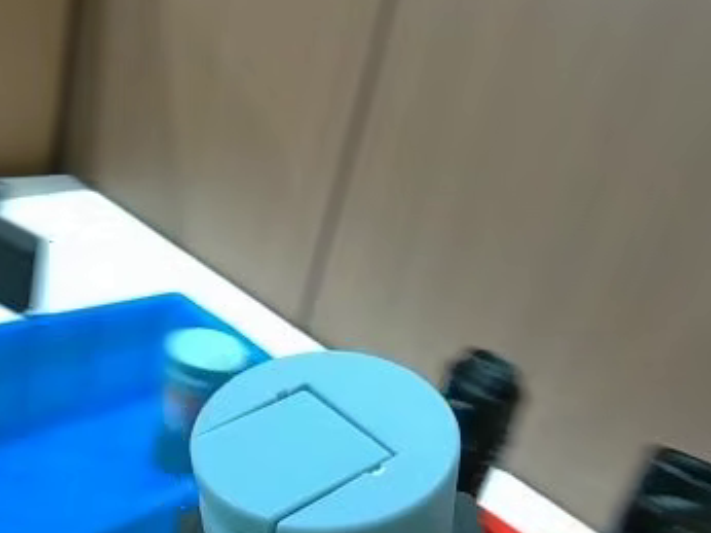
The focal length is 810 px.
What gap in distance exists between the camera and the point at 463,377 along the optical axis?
1.262 ft

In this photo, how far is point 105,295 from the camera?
0.68 meters

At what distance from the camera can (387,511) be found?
11.9 cm

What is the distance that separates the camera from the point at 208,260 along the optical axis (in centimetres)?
78.5

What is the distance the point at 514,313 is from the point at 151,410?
26.5 cm

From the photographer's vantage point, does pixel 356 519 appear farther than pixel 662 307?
No

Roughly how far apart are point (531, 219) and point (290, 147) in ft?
0.75

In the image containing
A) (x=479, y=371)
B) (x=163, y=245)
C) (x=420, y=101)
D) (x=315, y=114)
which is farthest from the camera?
(x=163, y=245)

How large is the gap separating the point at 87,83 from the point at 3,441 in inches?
19.55

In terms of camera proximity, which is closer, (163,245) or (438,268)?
(438,268)

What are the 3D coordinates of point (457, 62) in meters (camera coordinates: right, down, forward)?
(0.072, -0.146, 0.588)

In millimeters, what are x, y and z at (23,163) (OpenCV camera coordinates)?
(-370, -115, 882)

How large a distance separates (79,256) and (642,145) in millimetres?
490

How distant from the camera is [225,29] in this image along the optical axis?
2.377 ft

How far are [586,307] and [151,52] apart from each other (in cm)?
49.1

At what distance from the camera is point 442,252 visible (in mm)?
618

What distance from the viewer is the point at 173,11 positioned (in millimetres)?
760

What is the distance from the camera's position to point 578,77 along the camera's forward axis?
1.754ft

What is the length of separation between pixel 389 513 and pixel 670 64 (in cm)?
45.1

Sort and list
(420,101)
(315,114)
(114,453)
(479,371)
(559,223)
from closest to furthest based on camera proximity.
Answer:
(479,371), (114,453), (559,223), (420,101), (315,114)

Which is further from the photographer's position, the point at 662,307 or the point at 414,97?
the point at 414,97

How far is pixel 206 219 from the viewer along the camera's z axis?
2.552 feet

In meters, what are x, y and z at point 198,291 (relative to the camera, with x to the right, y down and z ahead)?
(-0.145, 0.023, 0.740)
